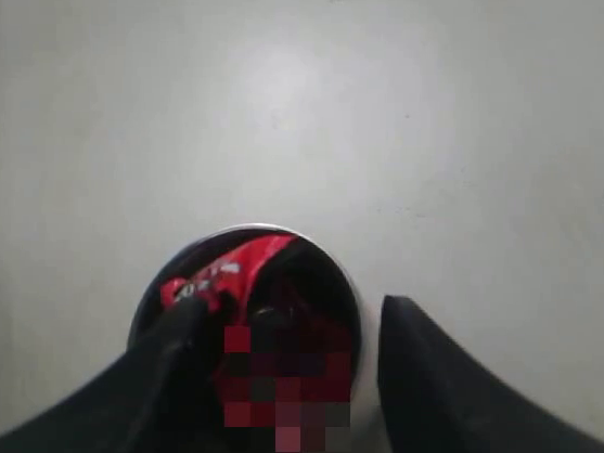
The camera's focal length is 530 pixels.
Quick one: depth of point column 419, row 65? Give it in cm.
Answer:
26.5
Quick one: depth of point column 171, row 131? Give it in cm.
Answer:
27.8
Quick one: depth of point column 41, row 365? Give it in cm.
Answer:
24.0
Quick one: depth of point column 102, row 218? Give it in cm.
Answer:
26.4
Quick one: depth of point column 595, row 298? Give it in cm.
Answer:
21.0
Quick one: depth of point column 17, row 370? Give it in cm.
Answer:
24.2
